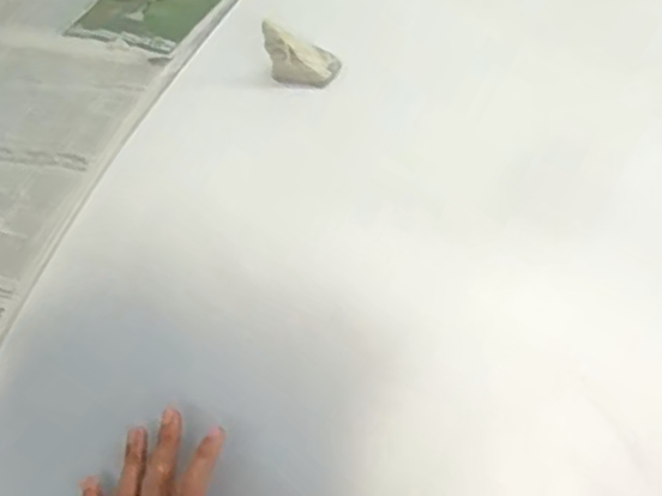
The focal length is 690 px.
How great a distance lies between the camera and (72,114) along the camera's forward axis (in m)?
0.767

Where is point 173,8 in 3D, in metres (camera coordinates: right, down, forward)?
(-0.193, -0.293, 0.842)

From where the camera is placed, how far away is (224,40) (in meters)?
0.768

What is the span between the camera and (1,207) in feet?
2.300

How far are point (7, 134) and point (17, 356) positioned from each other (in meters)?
0.306

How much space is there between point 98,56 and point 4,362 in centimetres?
39.4

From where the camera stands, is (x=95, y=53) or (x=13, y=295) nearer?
(x=13, y=295)

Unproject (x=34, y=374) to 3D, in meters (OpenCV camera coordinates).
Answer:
(-0.251, 0.107, 0.583)

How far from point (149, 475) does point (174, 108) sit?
0.389 meters

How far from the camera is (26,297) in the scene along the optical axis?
62.6cm

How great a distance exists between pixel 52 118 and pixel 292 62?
289 millimetres

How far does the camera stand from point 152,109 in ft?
2.401

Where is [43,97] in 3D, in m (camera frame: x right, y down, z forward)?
(-0.336, -0.176, 0.805)

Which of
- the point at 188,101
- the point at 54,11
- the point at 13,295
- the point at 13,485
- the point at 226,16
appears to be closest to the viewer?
the point at 13,485

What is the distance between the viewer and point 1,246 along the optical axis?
67.4 cm

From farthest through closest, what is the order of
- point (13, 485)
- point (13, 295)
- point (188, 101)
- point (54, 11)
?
point (54, 11), point (188, 101), point (13, 295), point (13, 485)

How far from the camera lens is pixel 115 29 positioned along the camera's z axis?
0.842m

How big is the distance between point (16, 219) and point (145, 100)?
0.183m

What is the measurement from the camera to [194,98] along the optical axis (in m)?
0.721

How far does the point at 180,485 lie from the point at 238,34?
49.4 centimetres

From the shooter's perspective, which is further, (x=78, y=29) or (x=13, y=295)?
(x=78, y=29)

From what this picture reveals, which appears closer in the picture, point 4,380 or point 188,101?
point 4,380

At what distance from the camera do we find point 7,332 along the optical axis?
61.3 centimetres
